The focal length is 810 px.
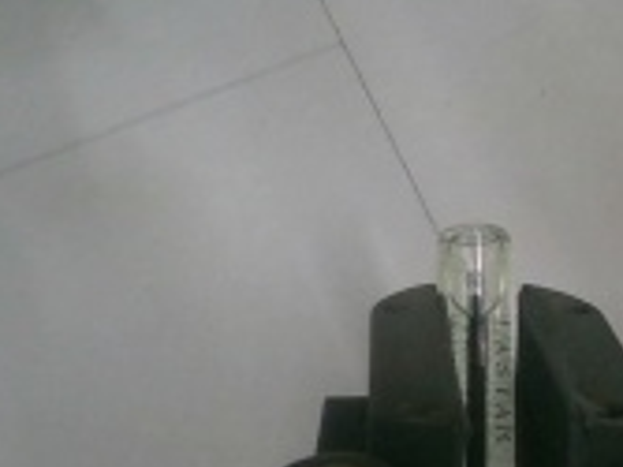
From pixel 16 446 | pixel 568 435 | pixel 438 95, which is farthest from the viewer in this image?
pixel 438 95

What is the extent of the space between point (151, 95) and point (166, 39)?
1.4cm

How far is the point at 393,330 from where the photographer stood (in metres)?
0.090

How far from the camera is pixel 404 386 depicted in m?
0.078

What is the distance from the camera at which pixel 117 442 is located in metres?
0.147

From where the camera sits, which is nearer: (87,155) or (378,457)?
(378,457)

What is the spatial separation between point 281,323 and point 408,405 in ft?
0.258

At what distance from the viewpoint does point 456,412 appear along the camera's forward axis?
74 millimetres

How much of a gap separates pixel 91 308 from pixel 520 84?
0.315ft

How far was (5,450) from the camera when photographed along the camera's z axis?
14.8cm

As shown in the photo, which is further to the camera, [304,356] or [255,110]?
[255,110]

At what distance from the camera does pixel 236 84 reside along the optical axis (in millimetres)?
174

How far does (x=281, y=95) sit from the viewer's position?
172 mm

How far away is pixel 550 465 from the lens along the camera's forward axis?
77mm

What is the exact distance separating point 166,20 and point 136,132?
0.027 metres

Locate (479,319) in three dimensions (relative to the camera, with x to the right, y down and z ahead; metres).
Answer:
(0.018, 0.009, 0.087)

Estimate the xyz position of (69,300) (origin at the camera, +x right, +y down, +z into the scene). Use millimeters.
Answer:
(-45, 13, 159)

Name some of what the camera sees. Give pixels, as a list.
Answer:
- small clear glass tube [475, 267]
